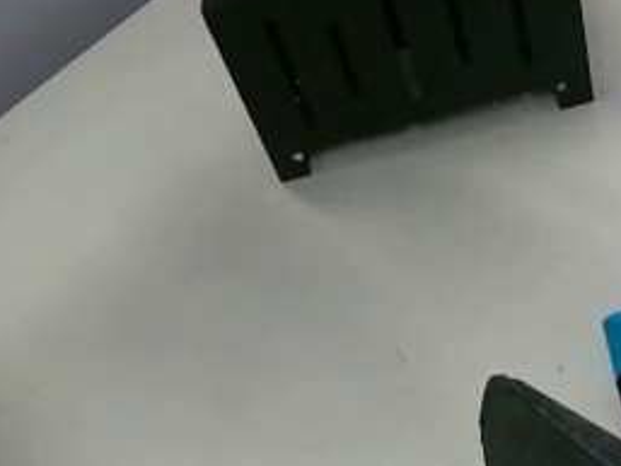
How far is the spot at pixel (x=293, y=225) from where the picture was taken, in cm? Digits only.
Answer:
56.0
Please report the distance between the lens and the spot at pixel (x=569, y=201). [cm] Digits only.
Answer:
50.6
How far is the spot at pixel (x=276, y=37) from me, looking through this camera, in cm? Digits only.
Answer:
51.6
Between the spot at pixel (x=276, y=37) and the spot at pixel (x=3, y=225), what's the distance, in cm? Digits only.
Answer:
26.0
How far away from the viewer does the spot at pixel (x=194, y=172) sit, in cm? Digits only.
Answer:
62.3
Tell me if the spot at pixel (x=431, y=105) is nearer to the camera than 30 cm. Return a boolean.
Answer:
false
